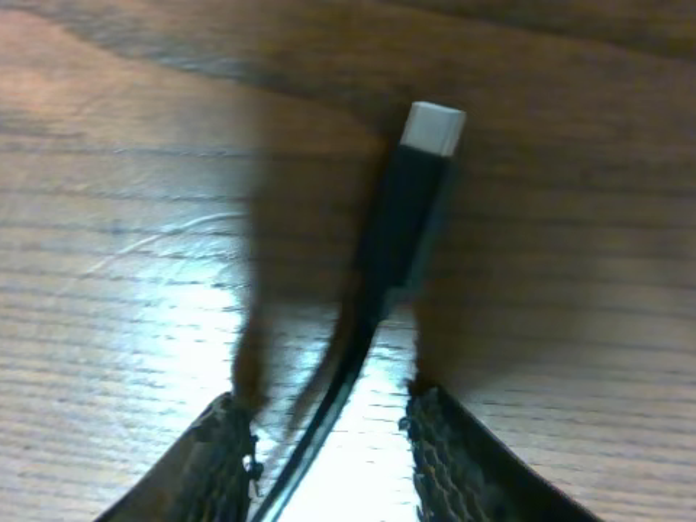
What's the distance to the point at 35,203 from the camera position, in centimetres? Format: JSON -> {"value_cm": 8}
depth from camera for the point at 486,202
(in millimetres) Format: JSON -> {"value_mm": 80}
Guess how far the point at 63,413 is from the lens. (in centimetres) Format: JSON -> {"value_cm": 10}
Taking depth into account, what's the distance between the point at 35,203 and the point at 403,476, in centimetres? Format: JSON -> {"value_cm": 9}
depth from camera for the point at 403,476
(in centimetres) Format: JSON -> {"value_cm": 10}
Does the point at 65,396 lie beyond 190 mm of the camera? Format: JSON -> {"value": false}
